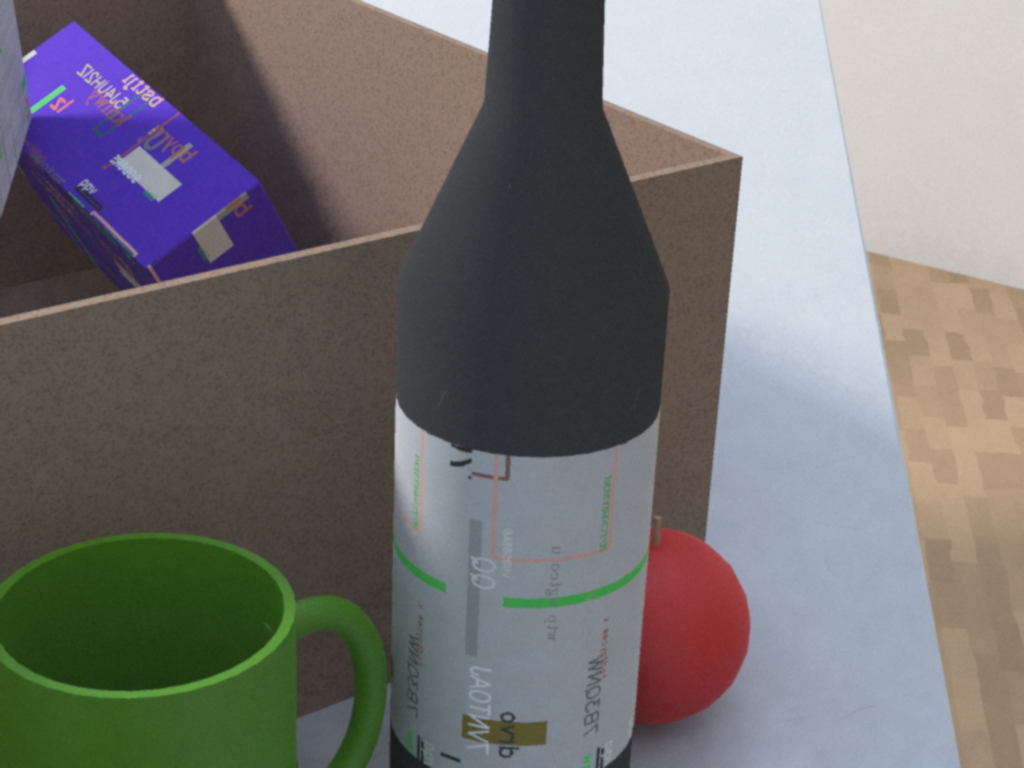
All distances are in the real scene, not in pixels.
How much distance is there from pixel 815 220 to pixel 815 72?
0.312 m

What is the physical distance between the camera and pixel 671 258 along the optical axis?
697 millimetres

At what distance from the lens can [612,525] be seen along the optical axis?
545mm

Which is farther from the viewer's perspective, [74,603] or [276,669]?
[74,603]

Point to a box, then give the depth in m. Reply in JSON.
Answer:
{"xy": [136, 172], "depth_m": 0.824}

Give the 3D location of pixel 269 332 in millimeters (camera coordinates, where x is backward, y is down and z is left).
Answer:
(-599, -16, 75)

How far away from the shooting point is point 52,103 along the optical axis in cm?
87.0

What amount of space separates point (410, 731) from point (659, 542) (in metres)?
0.120

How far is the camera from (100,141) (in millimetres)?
844

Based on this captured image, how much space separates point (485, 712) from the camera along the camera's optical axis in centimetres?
56.2

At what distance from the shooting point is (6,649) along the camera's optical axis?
1.734ft

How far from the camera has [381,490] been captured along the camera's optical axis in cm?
65.2

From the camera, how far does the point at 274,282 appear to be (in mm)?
593

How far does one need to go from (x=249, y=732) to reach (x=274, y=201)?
50.6cm

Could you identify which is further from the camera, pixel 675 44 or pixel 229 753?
pixel 675 44

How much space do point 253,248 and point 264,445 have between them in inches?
8.57

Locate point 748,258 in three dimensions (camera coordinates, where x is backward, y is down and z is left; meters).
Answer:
(-1.074, -0.069, -0.131)

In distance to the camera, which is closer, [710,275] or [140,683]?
[140,683]
